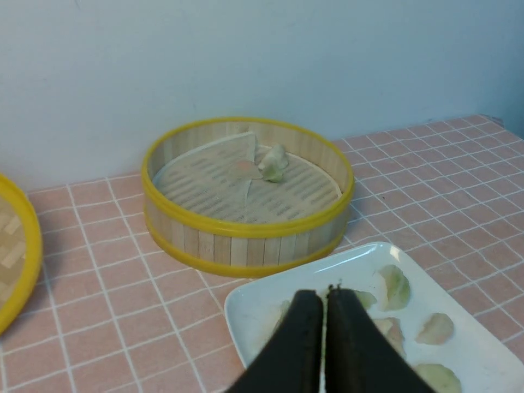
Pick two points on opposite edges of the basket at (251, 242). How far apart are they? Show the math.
Actual span ≈ 23.2 cm
Edges: (146, 197), (351, 197)
Apparent span = 351 − 146 = 205 px
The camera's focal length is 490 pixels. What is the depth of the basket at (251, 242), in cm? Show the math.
Depth = focal length × actual span / apparent span = 490 × 23.2 / 205 = 55.5 cm
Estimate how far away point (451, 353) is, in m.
0.487
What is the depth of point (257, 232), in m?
0.510
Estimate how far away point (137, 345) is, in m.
0.457
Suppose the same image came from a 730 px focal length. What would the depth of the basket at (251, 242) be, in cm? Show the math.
Depth = focal length × actual span / apparent span = 730 × 23.2 / 205 = 82.6 cm
